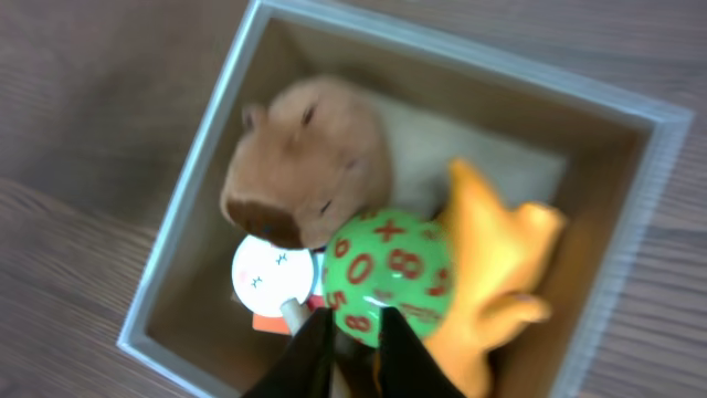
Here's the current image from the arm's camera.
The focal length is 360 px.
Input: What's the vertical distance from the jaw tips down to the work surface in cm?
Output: 16.0
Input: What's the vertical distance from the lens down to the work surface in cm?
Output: 25.5
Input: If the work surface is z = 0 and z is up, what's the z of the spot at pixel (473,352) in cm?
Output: 6.1
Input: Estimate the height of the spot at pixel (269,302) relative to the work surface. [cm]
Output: 6.3
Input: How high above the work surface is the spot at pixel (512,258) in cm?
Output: 6.2
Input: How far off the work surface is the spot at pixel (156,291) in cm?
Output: 9.8
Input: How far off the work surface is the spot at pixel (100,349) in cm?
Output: 0.0
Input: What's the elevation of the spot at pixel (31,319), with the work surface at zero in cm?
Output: 0.0
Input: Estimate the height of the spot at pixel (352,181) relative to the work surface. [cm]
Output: 9.2
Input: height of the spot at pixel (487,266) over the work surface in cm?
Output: 6.4
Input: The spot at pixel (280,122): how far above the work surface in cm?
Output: 9.9
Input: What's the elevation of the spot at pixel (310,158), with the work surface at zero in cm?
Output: 10.4
